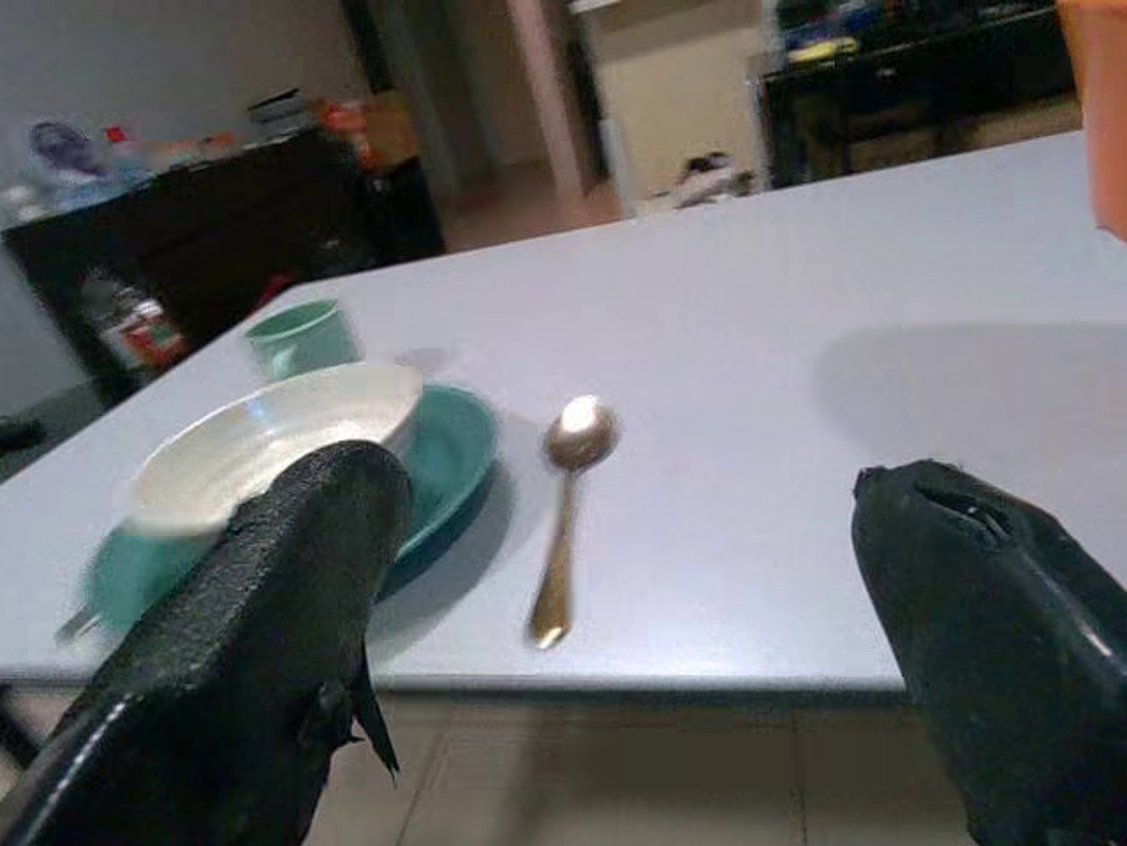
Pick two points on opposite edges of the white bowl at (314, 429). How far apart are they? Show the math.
Actual span ≈ 15.3 cm
Endpoints: (127, 503), (422, 388)
Span in pixels = √((422 - 127)² + (503 - 388)²) = 317 px
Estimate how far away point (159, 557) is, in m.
0.372
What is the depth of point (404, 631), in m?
0.322
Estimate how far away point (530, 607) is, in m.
0.313
